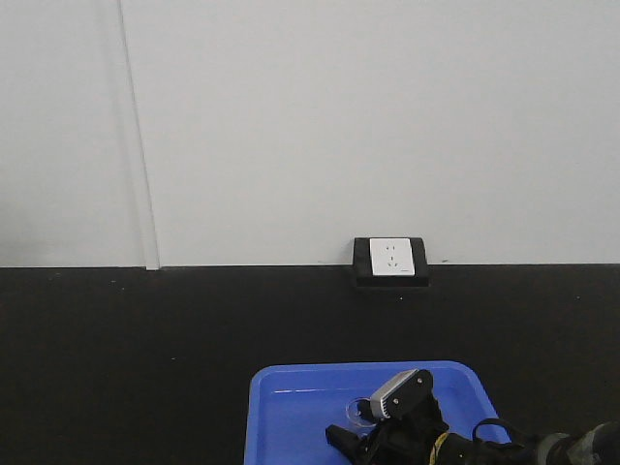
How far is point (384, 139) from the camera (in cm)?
93.5
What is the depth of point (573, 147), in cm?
95.0
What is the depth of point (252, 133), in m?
0.93
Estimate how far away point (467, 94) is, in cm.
91.0
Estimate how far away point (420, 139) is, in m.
0.94
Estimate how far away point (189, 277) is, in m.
1.02
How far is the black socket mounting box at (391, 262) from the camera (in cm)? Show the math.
Endpoints: (391, 237), (391, 288)
Real size ≈ 11.0 cm
Size in pixels = 288 − 237 = 51 px
Focal length ≈ 480 px
Depth = focal length × real size ÷ size in pixels = 480 × 11.0 ÷ 51 = 103.5 cm
